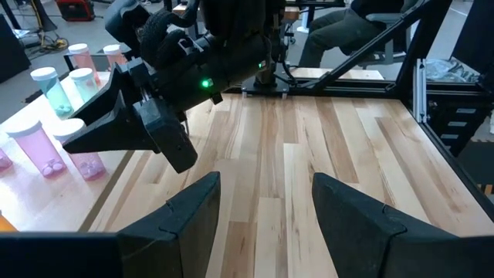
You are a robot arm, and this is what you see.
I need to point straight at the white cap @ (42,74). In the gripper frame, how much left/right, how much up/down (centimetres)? Shift 28 cm left and 3 cm up.
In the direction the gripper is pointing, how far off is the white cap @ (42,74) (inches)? 9 in ahead.
